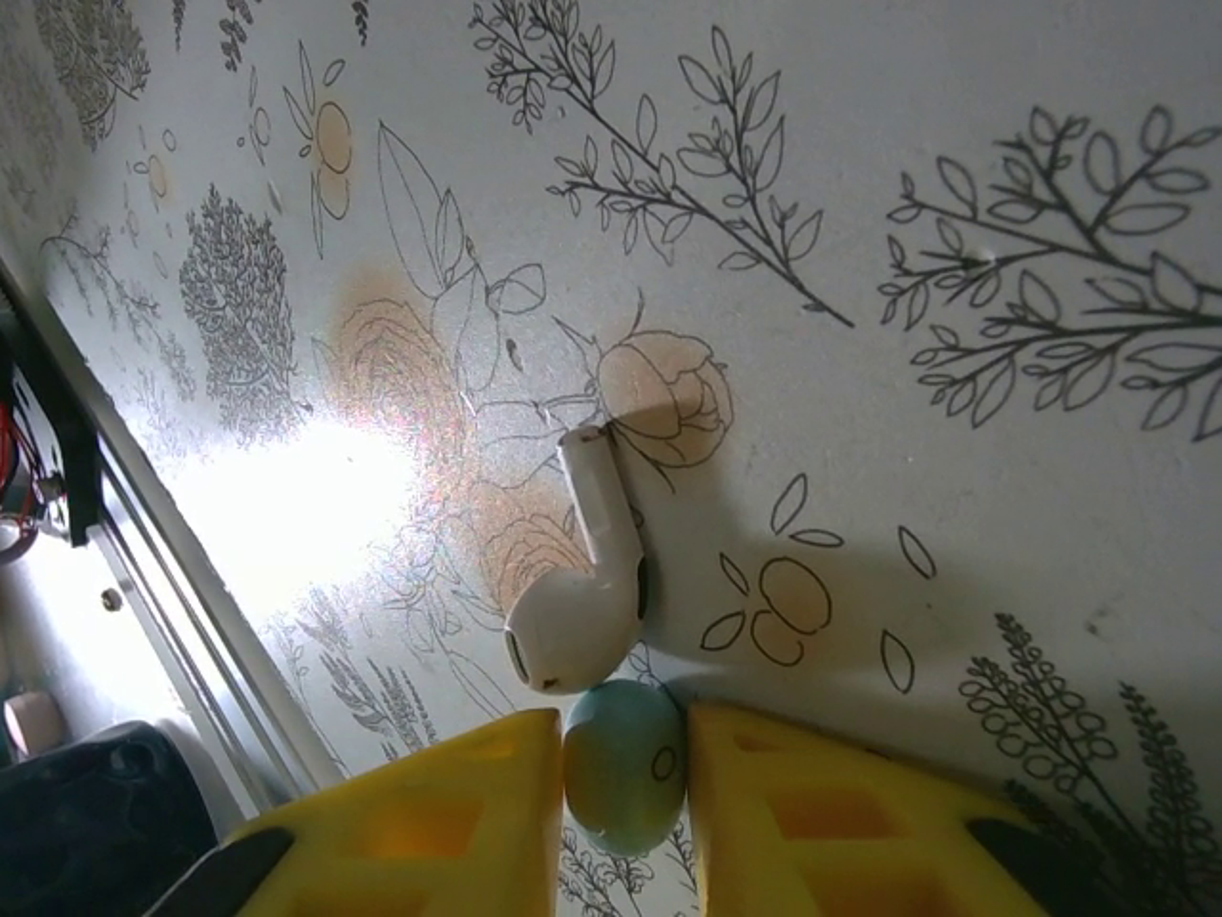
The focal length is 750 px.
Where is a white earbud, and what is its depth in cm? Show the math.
Pixel: (575, 621)
Edge pixels: (552, 693), (618, 473)
Size in pixels = √((618 - 552)² + (693 - 473)²) = 230 px
Physical size ≈ 2.8 cm
Depth = focal length × physical size / size in pixels = 750 × 2.8 / 230 = 9.1 cm
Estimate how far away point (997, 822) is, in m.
0.063
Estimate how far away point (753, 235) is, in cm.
7.2
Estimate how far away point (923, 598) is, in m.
0.069
